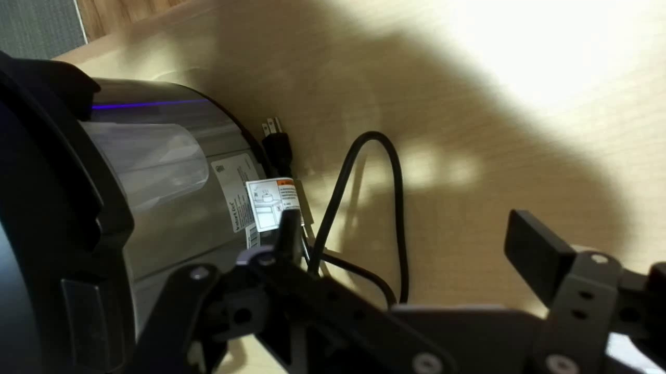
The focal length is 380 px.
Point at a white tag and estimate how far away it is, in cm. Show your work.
Position in the image: (234, 169)
Opposite edges: (230, 157), (252, 222)
Size in the image = √((252 − 230)² + (222 − 157)²) = 69 px
Actual size ≈ 5.8 cm
Distance = focal length × actual size ÷ size in the image = 380 × 5.8 ÷ 69 = 31.9 cm
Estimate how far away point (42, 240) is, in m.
0.177
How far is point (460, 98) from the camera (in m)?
0.328
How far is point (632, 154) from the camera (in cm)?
29.2
